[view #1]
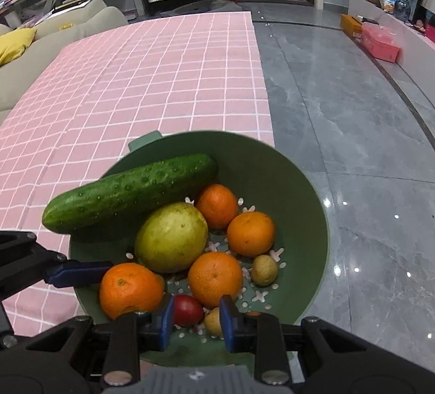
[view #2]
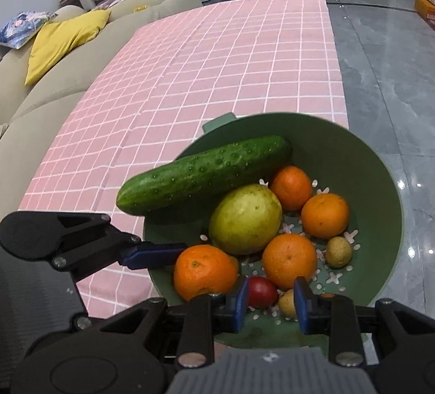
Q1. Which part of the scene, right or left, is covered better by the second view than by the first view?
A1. left

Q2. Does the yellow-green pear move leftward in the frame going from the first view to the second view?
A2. no

